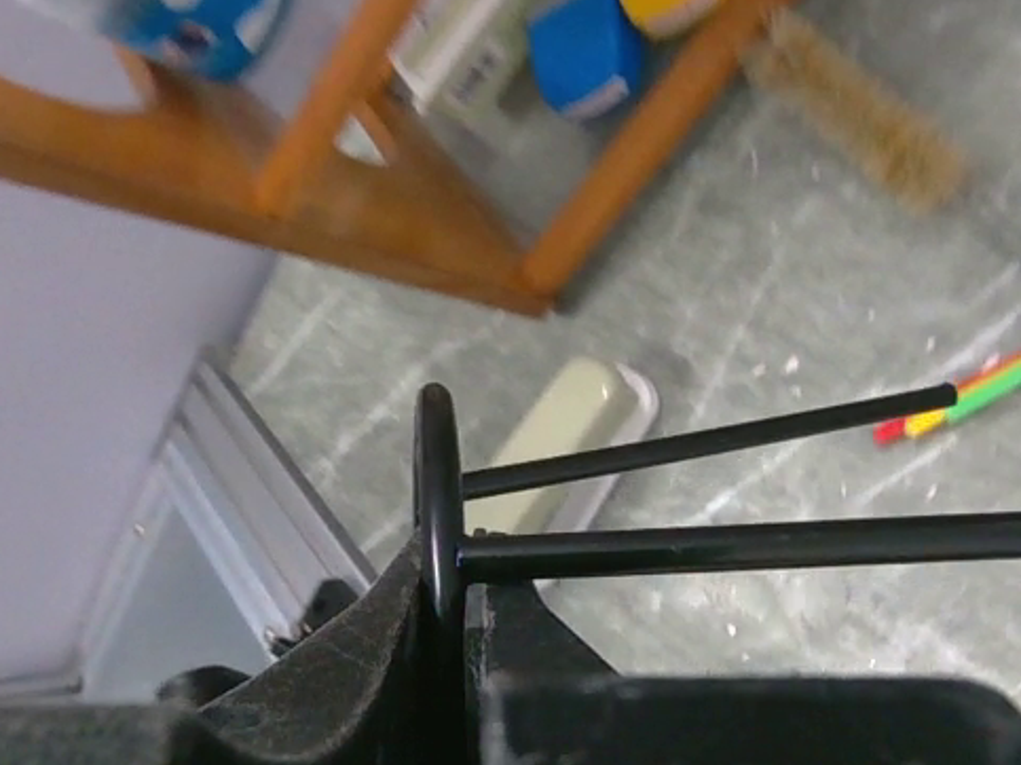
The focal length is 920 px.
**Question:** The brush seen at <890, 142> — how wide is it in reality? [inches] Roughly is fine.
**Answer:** Roughly 1 inch.

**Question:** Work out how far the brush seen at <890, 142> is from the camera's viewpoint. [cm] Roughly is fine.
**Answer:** Roughly 30 centimeters.

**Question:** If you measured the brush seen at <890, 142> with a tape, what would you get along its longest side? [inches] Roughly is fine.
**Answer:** Roughly 3 inches.

